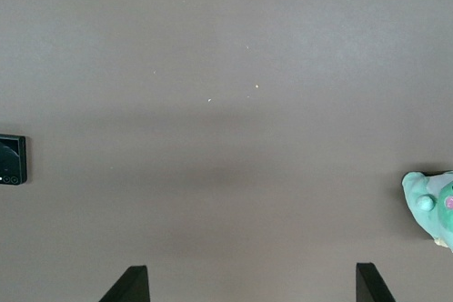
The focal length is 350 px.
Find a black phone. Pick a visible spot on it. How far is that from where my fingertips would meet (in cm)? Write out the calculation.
Where the fingertips would meet: at (252, 270), depth ≈ 16.4 cm
Black phone: at (4, 150), depth ≈ 57.8 cm
Forward = object depth - fingertip depth = 57.8 - 16.4 = 41.4 cm
Right of the fingertips ≈ -44.0 cm
Down from the fingertips ≈ -4.6 cm
Total distance = √(forward² + right² + down²) = √(41.4² + (-44.0)² + (-4.6)²) = 60.6 cm
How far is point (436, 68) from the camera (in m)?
0.562
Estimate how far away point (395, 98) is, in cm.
57.2
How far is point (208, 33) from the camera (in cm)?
55.5
